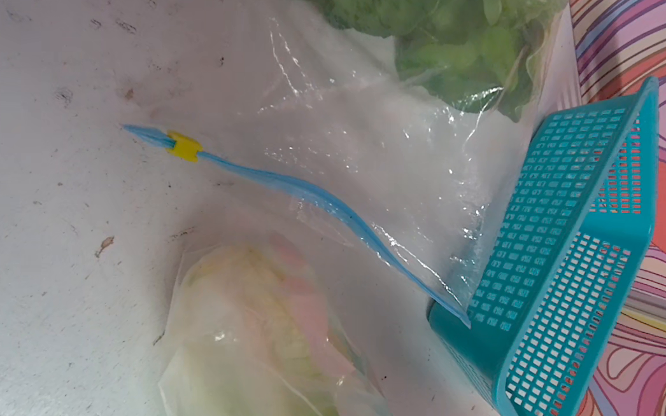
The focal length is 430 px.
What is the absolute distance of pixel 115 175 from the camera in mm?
214

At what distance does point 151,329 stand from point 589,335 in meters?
0.505

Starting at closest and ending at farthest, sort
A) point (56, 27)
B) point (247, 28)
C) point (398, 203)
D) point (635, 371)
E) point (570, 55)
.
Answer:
point (56, 27), point (247, 28), point (398, 203), point (570, 55), point (635, 371)

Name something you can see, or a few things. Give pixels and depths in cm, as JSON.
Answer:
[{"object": "small yellow slider", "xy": [183, 146], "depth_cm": 22.8}, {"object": "blue seal strip", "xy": [305, 193], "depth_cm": 28.1}]

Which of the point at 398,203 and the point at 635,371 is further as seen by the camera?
the point at 635,371

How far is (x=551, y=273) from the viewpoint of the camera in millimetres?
321

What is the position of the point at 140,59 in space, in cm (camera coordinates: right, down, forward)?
(-8.4, -6.1, 21.2)

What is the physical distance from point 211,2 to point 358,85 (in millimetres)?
103

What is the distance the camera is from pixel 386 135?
319 mm

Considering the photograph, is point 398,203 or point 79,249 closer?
point 79,249

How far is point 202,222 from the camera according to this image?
0.243 meters

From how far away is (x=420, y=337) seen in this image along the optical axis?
402 millimetres

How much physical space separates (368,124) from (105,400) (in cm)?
21.8

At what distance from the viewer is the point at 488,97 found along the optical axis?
27.3cm

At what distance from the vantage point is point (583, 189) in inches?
14.14

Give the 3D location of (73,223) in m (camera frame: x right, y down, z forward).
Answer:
(-0.113, 0.008, 0.207)

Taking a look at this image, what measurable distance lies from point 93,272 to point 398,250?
8.61 inches

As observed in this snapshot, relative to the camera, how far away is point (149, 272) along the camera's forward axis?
0.757 feet
